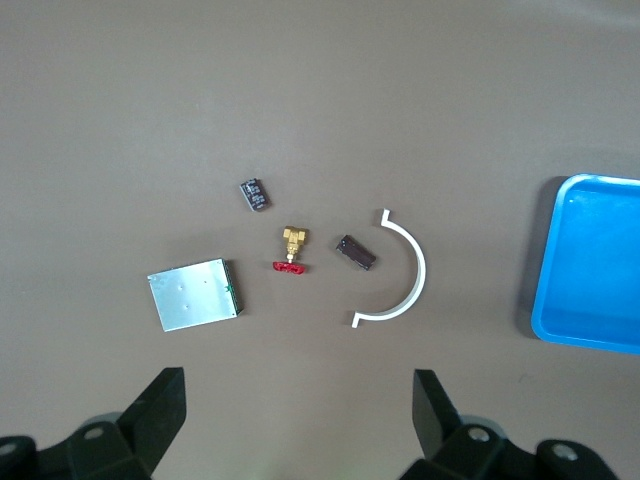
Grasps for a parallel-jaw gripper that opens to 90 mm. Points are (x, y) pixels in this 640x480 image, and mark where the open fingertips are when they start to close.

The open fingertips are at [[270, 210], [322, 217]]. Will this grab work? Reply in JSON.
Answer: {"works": false, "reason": "misses"}

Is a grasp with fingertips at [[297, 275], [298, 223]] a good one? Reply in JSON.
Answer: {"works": true}

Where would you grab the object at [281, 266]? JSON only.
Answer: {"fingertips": [[282, 247], [306, 251]]}

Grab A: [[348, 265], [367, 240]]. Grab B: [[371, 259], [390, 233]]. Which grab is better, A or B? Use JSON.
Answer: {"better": "A", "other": "finger_hits_object"}

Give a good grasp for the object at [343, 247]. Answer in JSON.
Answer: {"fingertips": [[347, 262], [365, 240]]}

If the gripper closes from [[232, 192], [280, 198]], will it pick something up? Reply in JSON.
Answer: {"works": true}

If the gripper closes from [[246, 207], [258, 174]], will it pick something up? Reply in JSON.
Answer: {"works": true}

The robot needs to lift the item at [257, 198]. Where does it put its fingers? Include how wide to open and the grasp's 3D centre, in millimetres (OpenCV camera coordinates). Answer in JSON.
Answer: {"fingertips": [[243, 201], [268, 188]], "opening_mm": 47, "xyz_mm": [-109, -80, 630]}

